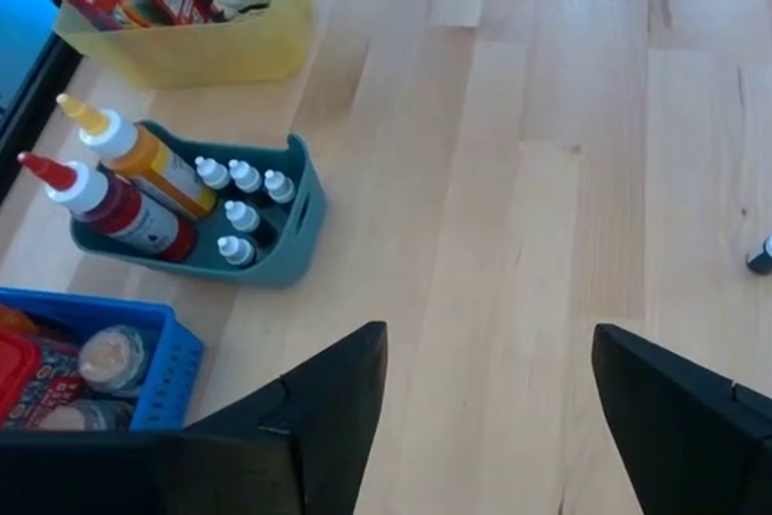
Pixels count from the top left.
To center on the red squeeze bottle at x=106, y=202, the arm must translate left.
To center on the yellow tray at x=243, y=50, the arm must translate left.
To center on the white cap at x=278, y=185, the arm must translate left.
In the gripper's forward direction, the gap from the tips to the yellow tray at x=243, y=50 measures 0.312 m.
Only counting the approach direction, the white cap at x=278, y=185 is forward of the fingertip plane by 0.217 m.
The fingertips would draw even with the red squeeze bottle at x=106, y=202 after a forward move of 0.177 m.
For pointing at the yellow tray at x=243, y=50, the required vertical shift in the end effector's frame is up.
